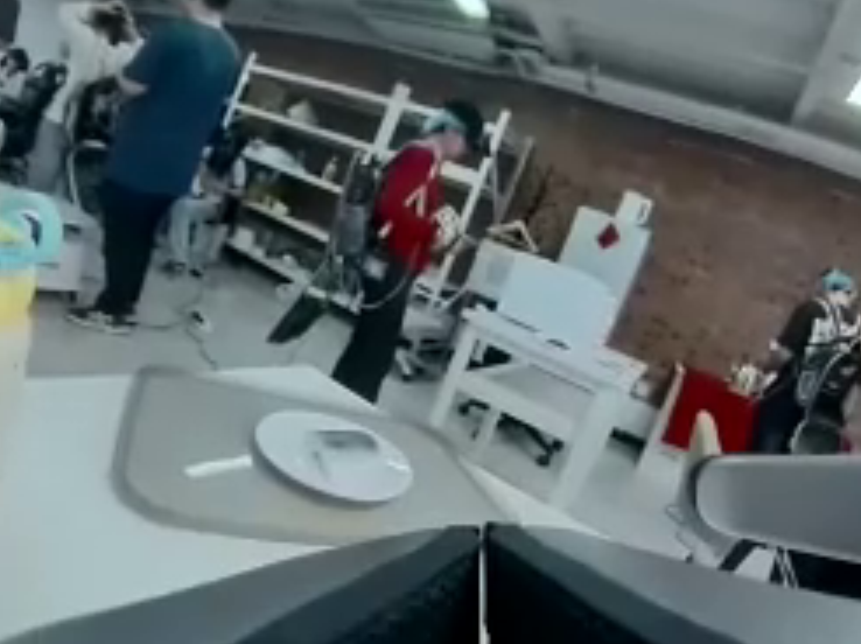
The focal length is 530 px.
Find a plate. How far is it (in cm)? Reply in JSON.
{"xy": [330, 460], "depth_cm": 46.8}
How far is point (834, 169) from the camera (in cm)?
348.0
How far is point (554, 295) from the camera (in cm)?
186.7
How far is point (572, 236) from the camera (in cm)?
355.5
